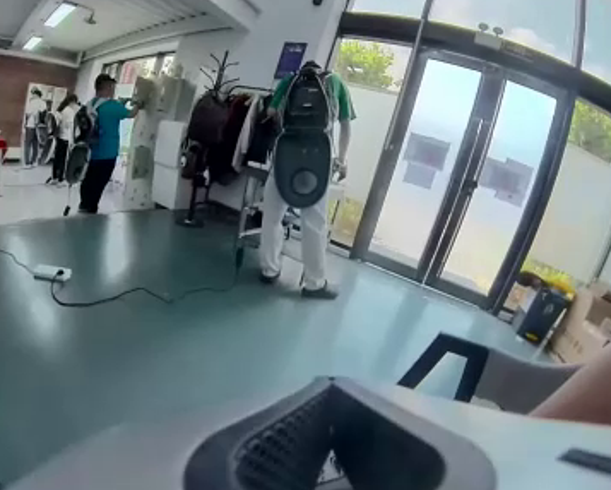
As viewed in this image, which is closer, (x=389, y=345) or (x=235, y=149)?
(x=389, y=345)

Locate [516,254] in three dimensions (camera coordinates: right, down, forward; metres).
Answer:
(2.054, 0.081, 2.044)

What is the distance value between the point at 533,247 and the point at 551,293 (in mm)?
534

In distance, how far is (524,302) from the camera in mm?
1892

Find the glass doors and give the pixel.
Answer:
[473,184]

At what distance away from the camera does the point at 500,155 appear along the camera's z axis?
6.600 ft

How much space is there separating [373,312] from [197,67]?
3.789 metres

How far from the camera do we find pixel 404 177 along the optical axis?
248.3cm

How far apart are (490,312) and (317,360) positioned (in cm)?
211.0

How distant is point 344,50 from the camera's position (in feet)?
8.320

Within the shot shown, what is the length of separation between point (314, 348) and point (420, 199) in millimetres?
1917

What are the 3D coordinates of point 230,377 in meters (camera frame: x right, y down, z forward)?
(-0.313, 0.532, 0.961)

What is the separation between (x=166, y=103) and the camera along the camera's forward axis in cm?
277.5

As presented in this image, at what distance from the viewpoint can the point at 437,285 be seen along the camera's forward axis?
8.124 feet

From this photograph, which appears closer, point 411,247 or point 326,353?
point 326,353

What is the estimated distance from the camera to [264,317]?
1.426m

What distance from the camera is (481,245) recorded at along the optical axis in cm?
222.3
